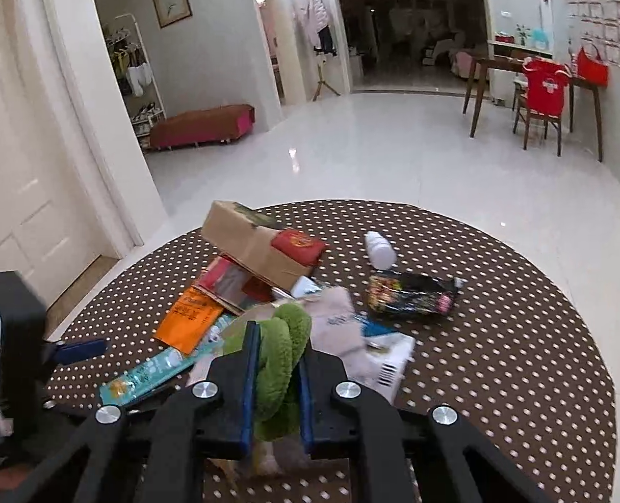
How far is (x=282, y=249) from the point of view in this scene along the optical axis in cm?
23.3

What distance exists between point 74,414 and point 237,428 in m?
0.130

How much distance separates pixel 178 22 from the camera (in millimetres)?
2537

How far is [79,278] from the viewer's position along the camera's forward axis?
1599 millimetres

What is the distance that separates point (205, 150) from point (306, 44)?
2237mm

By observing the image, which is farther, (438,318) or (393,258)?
(393,258)

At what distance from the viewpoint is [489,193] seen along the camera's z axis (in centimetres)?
169.8

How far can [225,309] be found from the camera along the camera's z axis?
266 mm

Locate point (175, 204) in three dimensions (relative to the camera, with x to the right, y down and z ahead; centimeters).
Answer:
(-96.3, -34.2, 211.1)

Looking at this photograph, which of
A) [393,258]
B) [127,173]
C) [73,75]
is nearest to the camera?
[393,258]

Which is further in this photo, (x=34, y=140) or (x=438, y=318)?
(x=34, y=140)

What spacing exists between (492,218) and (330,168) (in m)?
1.167

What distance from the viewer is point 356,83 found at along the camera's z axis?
4.339 m

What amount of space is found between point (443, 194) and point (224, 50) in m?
2.616

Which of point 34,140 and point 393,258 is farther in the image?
point 34,140

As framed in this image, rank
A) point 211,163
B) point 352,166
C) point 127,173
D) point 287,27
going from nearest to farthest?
1. point 127,173
2. point 352,166
3. point 211,163
4. point 287,27

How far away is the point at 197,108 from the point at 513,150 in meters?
3.295

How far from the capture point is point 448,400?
17.6 cm

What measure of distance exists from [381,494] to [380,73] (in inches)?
219.41

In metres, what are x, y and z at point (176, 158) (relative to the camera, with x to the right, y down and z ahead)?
(-1.377, -0.986, 2.986)

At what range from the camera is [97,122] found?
50.38 inches

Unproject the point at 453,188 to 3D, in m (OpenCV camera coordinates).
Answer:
(0.896, -0.388, 1.782)

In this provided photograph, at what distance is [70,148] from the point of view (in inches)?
47.86
